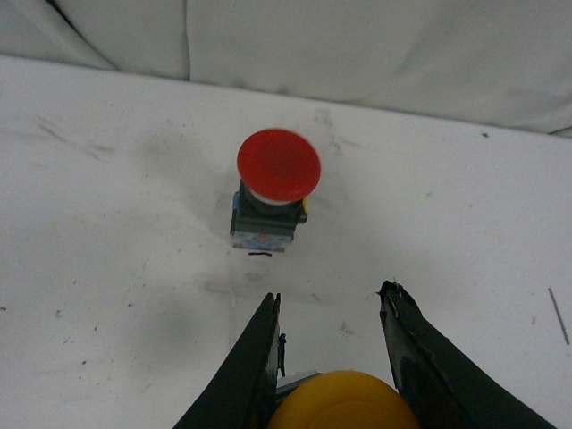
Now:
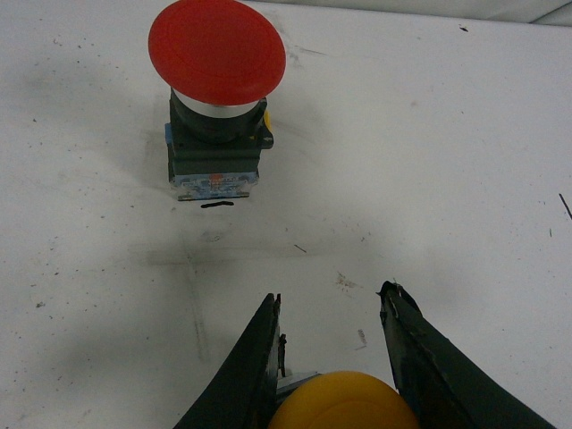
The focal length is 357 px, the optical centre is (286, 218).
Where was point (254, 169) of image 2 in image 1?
[290, 234]
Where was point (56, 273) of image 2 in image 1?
[144, 285]
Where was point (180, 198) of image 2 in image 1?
[234, 245]
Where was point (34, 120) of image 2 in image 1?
[146, 175]
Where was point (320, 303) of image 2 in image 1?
[324, 342]
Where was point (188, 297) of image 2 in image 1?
[228, 318]
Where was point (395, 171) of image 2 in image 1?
[403, 248]
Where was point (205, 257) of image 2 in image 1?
[245, 292]
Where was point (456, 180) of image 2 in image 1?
[454, 262]
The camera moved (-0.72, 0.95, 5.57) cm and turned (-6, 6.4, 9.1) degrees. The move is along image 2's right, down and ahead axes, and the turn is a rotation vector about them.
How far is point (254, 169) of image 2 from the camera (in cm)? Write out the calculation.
In image 1: (290, 234)
Lens distortion: small
Without the rotation = (290, 234) rotated by (6, -6.4, -9.1) degrees = (250, 199)
Parallax in y = 199 - 169 = 30 px
Pixels from centre = 199 - 218 = -19 px
Depth = (focal length × move down - pixels from centre × move ahead) / parallax = (357 × 0.95 - (-19) × 5.57) / 30 = (339.15 - (-105.83)) / 30 = 444.98 / 30 = 14.8 cm
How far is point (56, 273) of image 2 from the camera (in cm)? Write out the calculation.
In image 1: (144, 285)
Lens distortion: small
Without the rotation = (144, 285) rotated by (6, -6.4, -9.1) degrees = (109, 275)
Parallax in x = 109 - 56 = 53 px
Pixels from centre = 109 - 286 = -177 px
Depth = (focal length × move right - pixels from centre × move ahead) / parallax = (357 × (-0.72) - (-177) × 5.57) / 53 = (-257.04 - (-985.89)) / 53 = 728.85 / 53 = 13.8 cm
